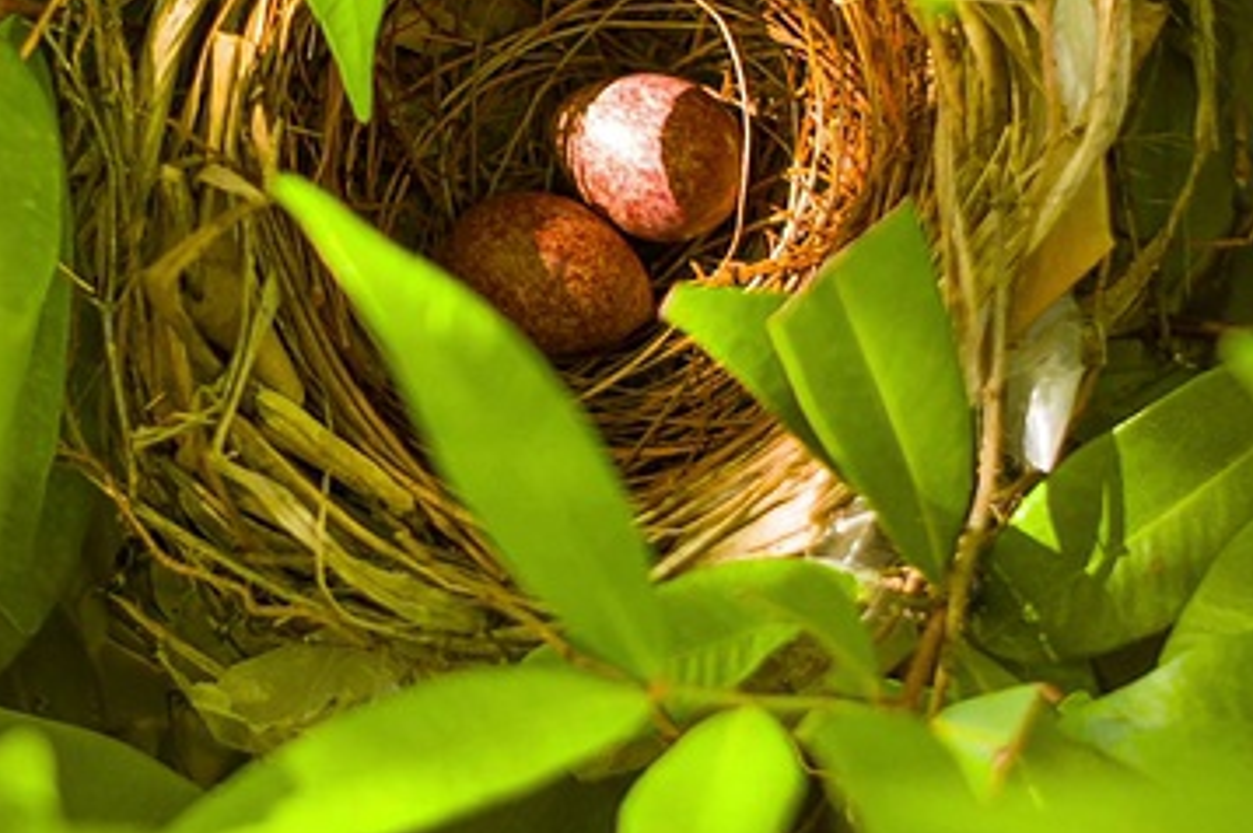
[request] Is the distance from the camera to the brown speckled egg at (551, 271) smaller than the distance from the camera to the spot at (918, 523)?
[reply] No.
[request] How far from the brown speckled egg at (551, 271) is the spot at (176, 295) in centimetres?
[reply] Approximately 5.9 centimeters.
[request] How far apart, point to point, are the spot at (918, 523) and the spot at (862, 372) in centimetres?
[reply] Approximately 1.2 centimeters.
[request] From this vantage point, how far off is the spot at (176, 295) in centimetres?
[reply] Approximately 29.6 centimeters.
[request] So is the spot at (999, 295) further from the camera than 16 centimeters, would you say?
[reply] Yes.
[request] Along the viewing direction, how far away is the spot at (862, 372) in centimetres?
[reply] Approximately 24.0 centimeters.
